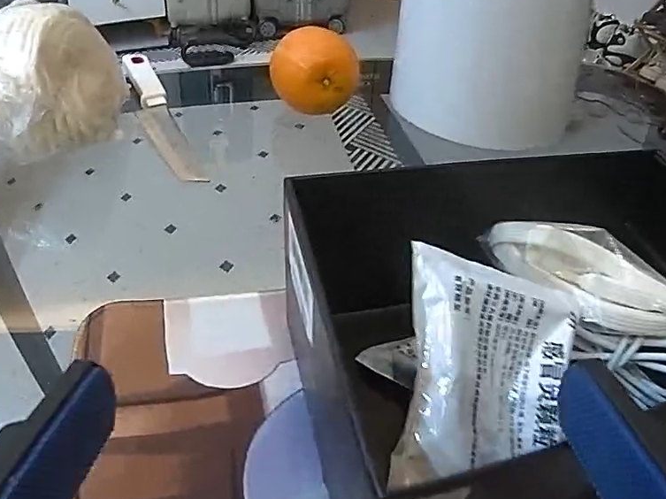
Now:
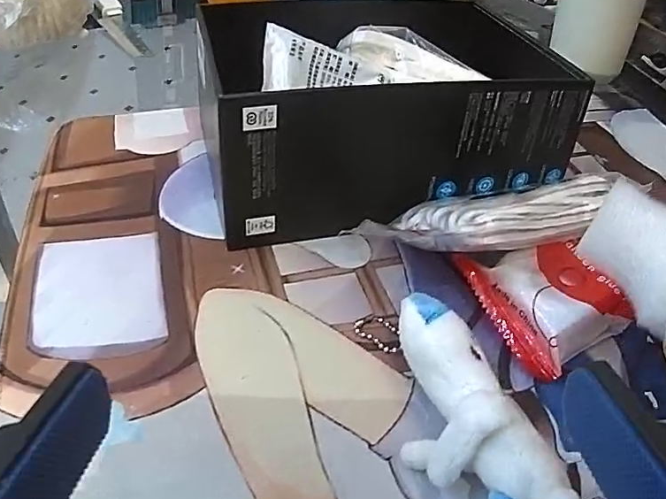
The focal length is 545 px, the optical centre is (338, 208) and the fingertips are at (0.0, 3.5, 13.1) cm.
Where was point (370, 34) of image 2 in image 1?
[546, 232]
